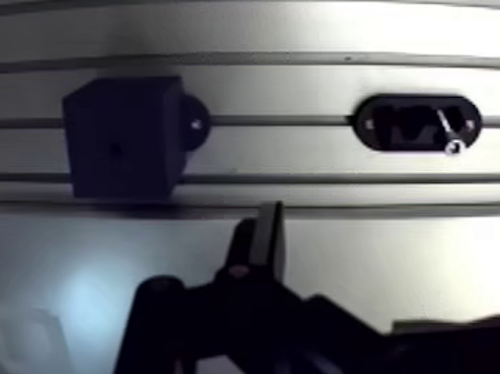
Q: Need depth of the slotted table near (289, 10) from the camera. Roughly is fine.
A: ~39 cm
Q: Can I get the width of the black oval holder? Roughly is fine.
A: ~4 cm
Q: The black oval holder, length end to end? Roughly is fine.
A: ~11 cm
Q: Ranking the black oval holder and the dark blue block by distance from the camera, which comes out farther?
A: the black oval holder
